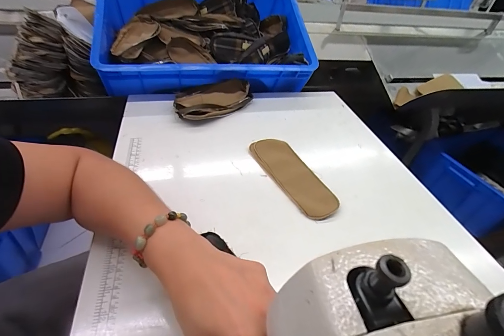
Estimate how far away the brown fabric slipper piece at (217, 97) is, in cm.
59.2
